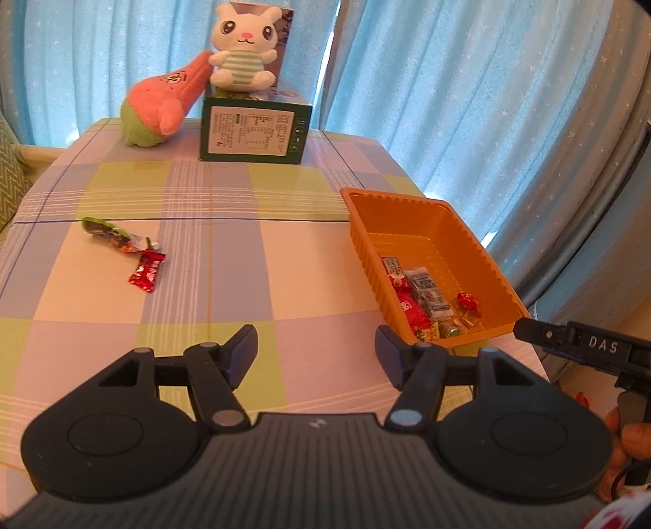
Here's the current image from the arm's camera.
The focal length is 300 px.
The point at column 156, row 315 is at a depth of 29 centimeters.
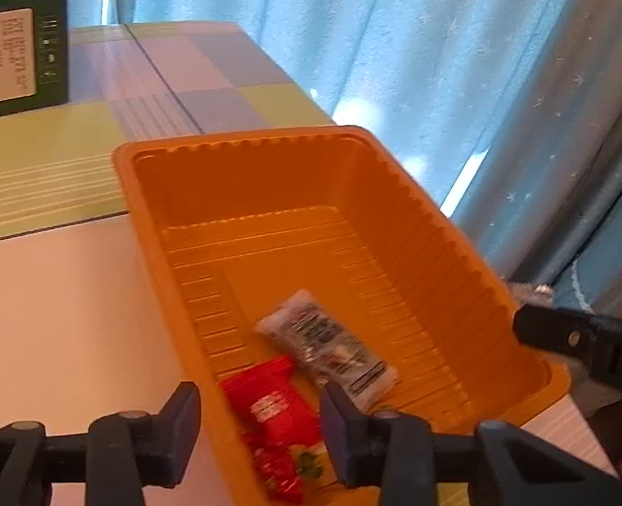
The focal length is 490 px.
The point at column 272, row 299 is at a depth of 35 centimeters.
